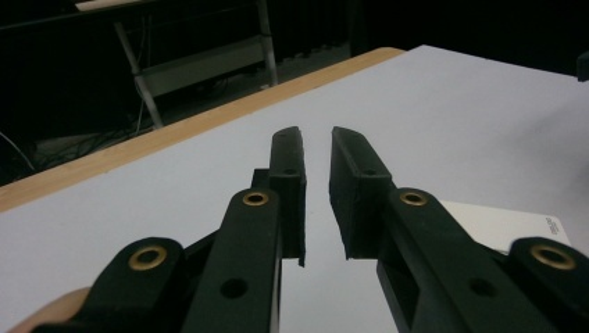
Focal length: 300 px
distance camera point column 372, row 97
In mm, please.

~460 mm

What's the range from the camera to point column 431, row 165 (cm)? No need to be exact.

~32 cm

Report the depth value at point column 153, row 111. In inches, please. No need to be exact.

~67 in

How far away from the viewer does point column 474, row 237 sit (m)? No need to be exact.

~0.21 m

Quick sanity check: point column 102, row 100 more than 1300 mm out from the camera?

yes

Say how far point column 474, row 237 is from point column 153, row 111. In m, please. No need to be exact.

~1.79 m

